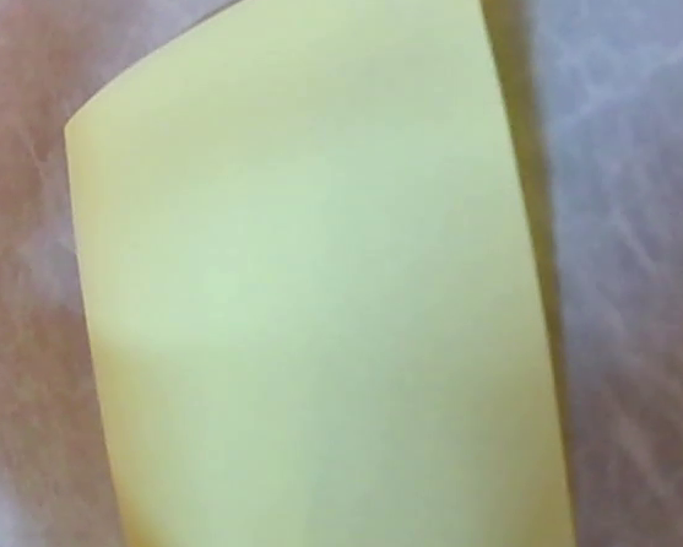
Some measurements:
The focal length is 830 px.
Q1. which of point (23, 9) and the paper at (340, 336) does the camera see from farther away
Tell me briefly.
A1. Of point (23, 9) and the paper at (340, 336), the one sitting further away is point (23, 9).

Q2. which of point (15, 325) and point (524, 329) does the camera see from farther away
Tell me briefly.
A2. Of point (15, 325) and point (524, 329), the one sitting further away is point (15, 325).

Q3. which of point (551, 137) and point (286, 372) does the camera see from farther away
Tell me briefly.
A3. Of point (551, 137) and point (286, 372), the one sitting further away is point (286, 372).

